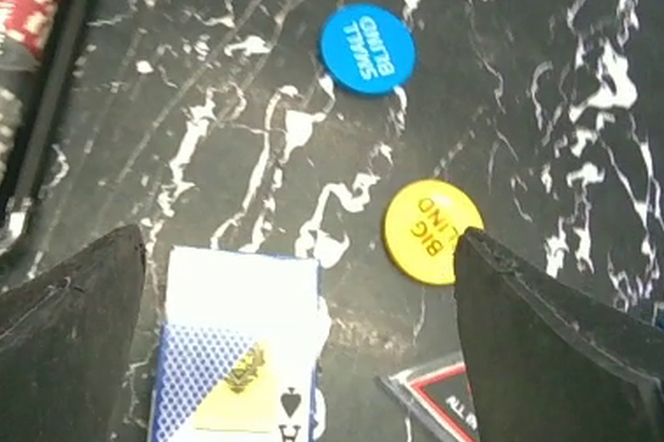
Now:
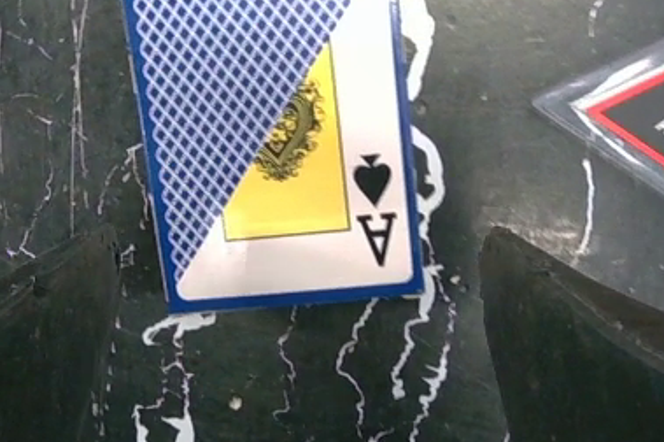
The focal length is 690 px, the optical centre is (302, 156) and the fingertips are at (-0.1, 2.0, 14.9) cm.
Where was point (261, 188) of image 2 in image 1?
[224, 397]
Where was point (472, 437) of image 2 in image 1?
out of view
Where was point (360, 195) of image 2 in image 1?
[282, 411]
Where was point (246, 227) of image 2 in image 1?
[208, 421]
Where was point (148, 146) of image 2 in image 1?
[160, 358]
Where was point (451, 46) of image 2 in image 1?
[339, 336]
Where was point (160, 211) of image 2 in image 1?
[158, 402]
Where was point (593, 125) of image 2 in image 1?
[411, 396]
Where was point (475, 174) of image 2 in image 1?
[344, 417]
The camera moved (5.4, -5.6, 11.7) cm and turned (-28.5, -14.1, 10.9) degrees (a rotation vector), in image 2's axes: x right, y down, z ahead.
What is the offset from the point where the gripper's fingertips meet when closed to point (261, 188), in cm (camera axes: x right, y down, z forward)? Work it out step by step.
Match in image 1: (224, 397)
Lens distortion: small
Corrected for the turn = (224, 397) rotated by (28.5, 14.1, -10.9) degrees = (410, 38)
Parallax in y = 38 - 188 = -150 px
Pixels from centre = 38 - 156 = -118 px
Depth = (focal length × move down - pixels from centre × move ahead) / parallax = (690 × (-5.6) - (-118) × 11.7) / (-150) = (-3864 - (-1380.6)) / (-150) = -2483.4 / (-150) = 16.6 cm
Right of the camera = (x - centre x) × depth / focal length = (261 - 302) × 16.6 / 690 = -1.0 cm
Down from the camera = (y - centre y) × depth / focal length = (188 - 156) × 16.6 / 690 = 0.8 cm
Offset = (right, down, depth) - fingertips = (-1.0, 0.8, 16.6) - (-0.1, 2.0, 14.9) = (-0.9, -1.2, 1.7) cm
If I closed now, would that point be between the fingertips? no
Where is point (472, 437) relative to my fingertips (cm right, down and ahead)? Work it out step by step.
Match in image 1: out of view, so can't triangulate
Depth ≈ 20.0 cm
Right of the camera = (x - centre x) × depth / focal length = (472 - 302) × 20.0 / 690 = 4.9 cm
Down from the camera = (y - centre y) × depth / focal length = (437 - 156) × 20.0 / 690 = 8.1 cm
Offset = (right, down, depth) - fingertips = (4.9, 8.1, 20.0) - (-0.1, 2.0, 14.9) = (5.0, 6.1, 5.1) cm
If I closed now, would that point be between the fingertips? no
